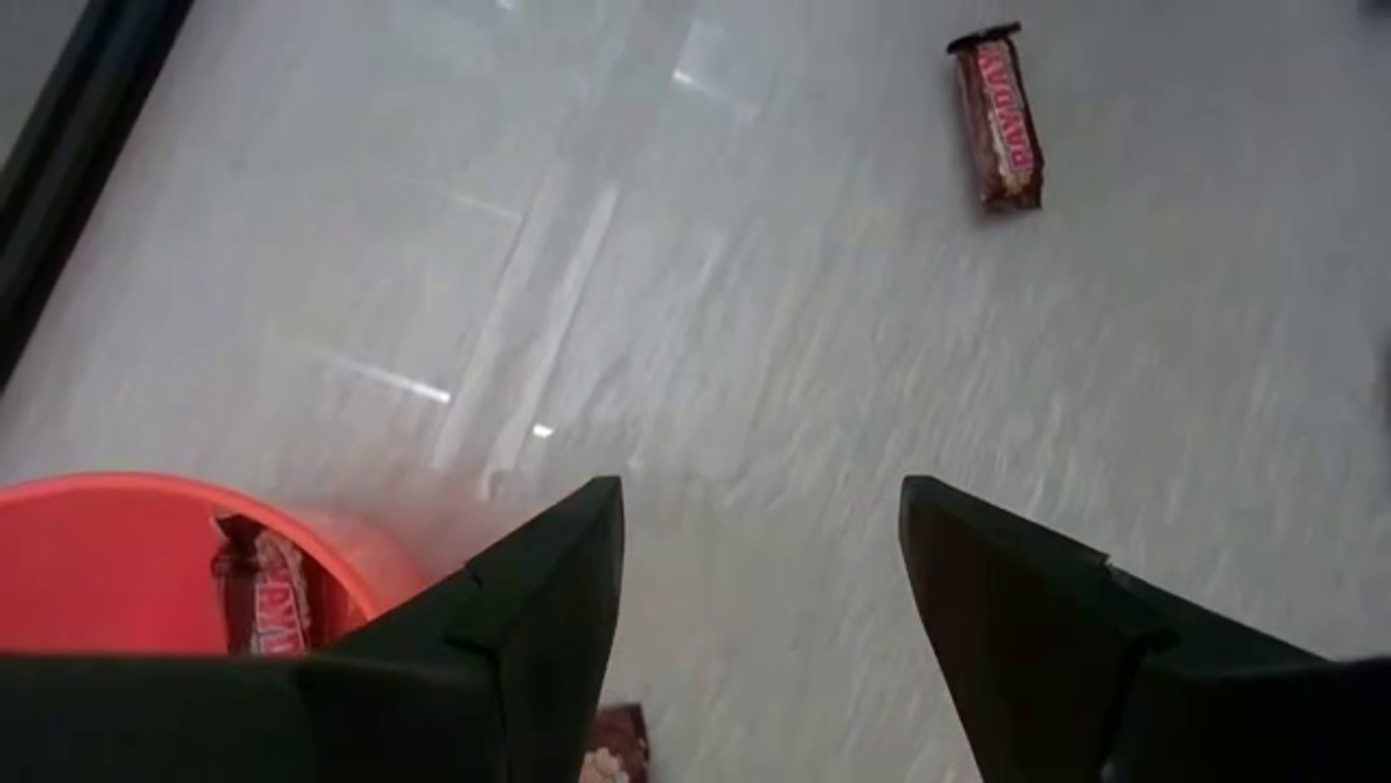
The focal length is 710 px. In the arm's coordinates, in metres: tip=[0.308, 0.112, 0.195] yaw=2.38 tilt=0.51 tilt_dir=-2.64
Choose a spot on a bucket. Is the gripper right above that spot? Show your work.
Bucket: pixel (264, 588)
Spot straight below the gripper: (649, 506)
Gap right in the image: about -0.144 m
Gap up in the image: about -0.030 m
Image right, in the arm's axes = (cos(yaw), sin(yaw)) = (cos(2.38), sin(2.38)) = (-0.724, 0.690)
Image up, in the arm's axes = (-sin(yaw), cos(yaw)) = (-0.690, -0.724)
Move = gap right * image right + gap up * image up = -0.144 * (-0.724, 0.690) + (-0.030) * (-0.690, -0.724) = (0.125, -0.078) m
New position = tip + move = (0.308, 0.112) + (0.125, -0.078) = (0.433, 0.034) m
Length of the move = sqrt(0.125^2 + (-0.078)^2) = 0.147 m
Lined up (within 0.02 m)? 0.147 >= 0.02, so no
